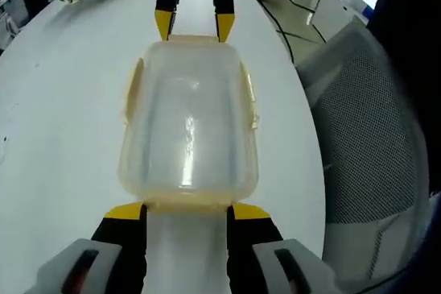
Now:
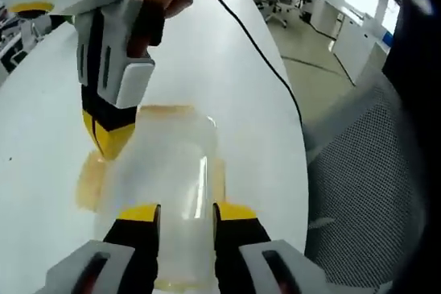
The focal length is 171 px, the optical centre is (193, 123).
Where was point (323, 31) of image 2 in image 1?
[301, 3]
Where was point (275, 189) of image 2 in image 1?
[288, 113]
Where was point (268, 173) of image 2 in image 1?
[278, 100]
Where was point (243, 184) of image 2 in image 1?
[261, 109]
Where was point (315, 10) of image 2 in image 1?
out of view
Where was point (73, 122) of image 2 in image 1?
[79, 82]
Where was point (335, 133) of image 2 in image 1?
[327, 69]
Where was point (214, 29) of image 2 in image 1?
out of view
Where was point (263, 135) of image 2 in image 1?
[267, 72]
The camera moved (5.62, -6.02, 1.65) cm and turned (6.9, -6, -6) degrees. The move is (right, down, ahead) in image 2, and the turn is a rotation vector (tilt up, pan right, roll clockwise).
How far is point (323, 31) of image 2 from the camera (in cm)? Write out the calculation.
Same point in image 1: (301, 3)
Lens distortion: too large to triangulate
Depth by eye ~ 239.8 cm
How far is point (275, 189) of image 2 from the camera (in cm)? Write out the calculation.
Same point in image 1: (288, 113)
Lens distortion: too large to triangulate
Depth by eye ~ 19.6 cm
